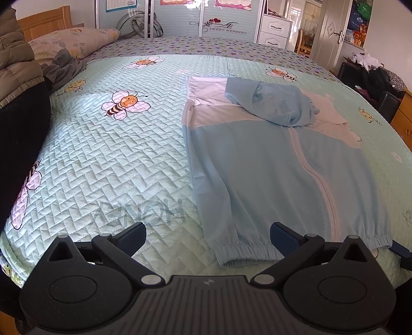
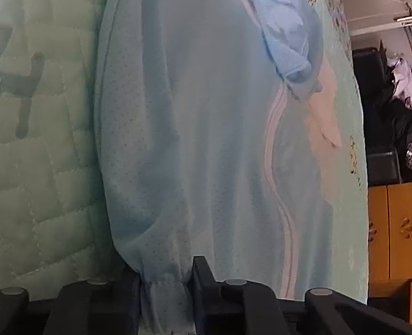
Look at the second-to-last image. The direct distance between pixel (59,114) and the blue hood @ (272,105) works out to 57 cm.
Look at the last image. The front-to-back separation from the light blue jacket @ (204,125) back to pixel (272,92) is 12 cm.
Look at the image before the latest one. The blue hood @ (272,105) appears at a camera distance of 42 cm.
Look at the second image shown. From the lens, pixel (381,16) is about 253 cm away.
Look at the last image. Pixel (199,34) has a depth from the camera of 24 cm.
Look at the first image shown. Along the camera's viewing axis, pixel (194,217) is 24 cm out.
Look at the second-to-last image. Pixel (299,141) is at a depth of 35 cm.
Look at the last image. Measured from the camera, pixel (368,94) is 199 cm away.
